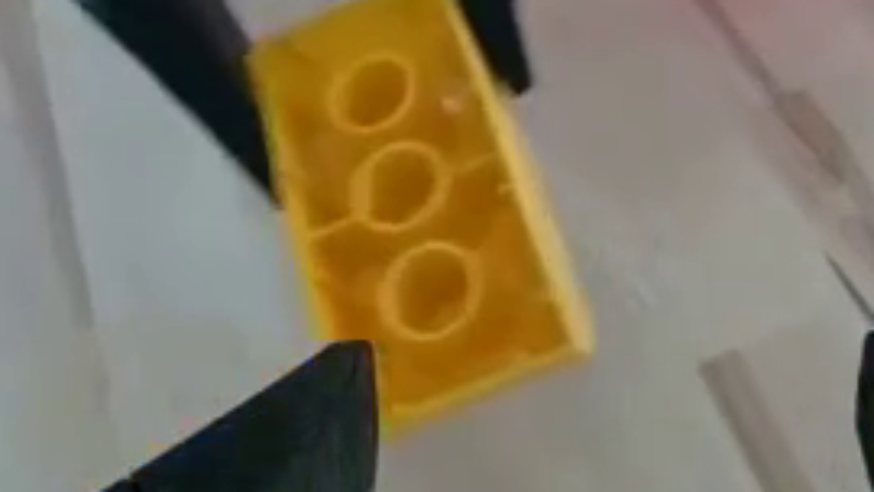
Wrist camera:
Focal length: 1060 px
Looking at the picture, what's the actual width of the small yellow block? approx. 1.3 in
